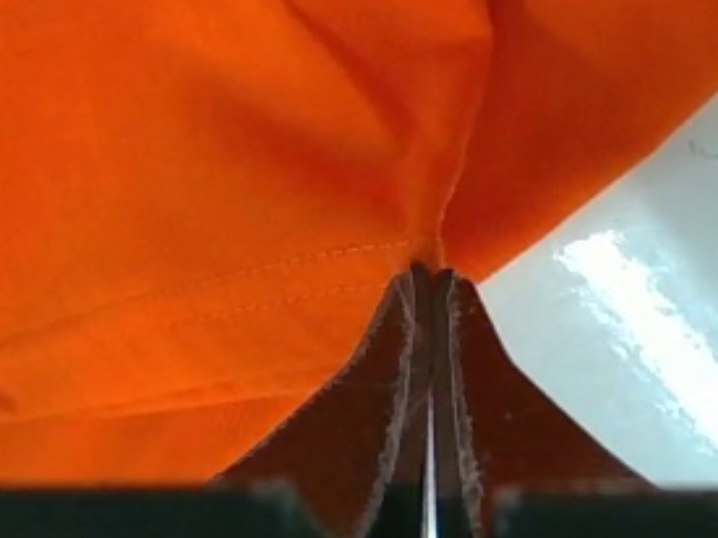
Looking at this photo, what's the depth of point <661, 207> (inches)? Just the number.

7.1

How long would a straight line from point <197, 147> to point <176, 9> be (inches)? Just the number.

1.1

What's the camera depth reading for point <197, 147> (inches)? Just the number.

7.9

Estimate depth: point <403, 265>. Use inches. Just the number.

7.5

Do you think point <176, 9> or point <479, 463> is closer to the camera?

point <479, 463>

Who is nearer to the camera, point <1, 408> or point <366, 293>?

point <366, 293>

Distance between point <479, 463> and point <403, 265> please
Use inches. Just the number.

4.3

